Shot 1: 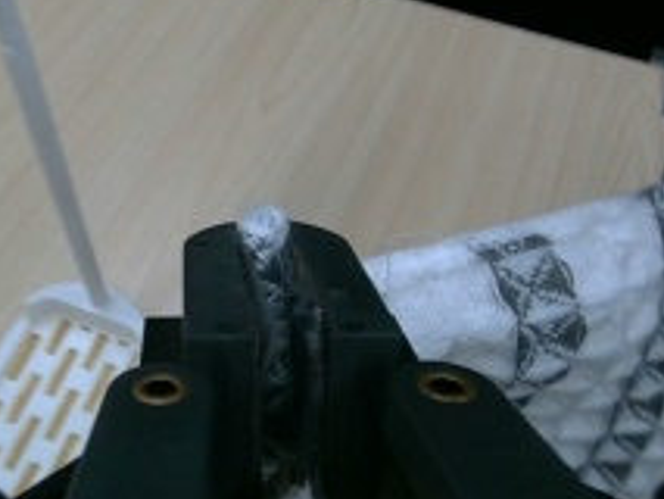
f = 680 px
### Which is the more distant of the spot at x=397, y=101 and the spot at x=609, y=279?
The spot at x=397, y=101.

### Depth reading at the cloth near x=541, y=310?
10.2 centimeters.

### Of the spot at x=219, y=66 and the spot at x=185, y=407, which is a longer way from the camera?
The spot at x=219, y=66.

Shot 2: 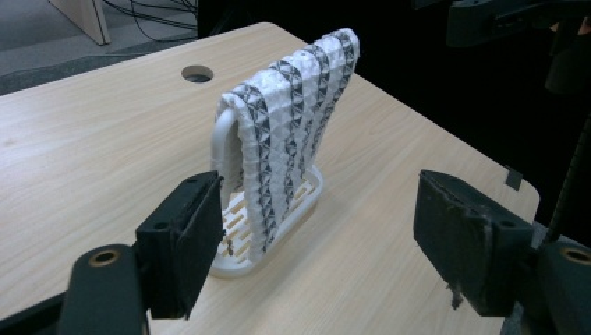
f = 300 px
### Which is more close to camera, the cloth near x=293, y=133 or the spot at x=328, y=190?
The cloth near x=293, y=133.

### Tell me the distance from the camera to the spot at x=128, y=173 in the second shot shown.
33.5 centimeters.

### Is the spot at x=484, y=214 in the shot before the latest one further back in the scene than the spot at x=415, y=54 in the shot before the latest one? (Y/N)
N.

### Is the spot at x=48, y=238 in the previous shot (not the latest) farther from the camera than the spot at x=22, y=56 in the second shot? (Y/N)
N.

